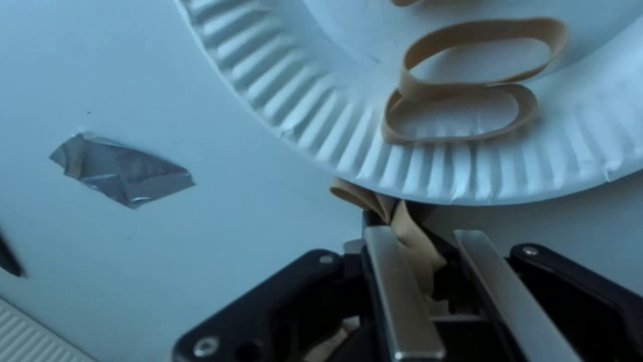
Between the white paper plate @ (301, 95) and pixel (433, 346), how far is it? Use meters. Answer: 0.109 m.
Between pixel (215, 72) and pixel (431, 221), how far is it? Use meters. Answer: 0.120 m.
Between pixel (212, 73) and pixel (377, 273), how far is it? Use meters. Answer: 0.113 m.
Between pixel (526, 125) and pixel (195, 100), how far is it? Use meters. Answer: 0.141 m.
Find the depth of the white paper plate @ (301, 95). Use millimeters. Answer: 152 mm.
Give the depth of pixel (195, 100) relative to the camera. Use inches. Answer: 6.7 in.
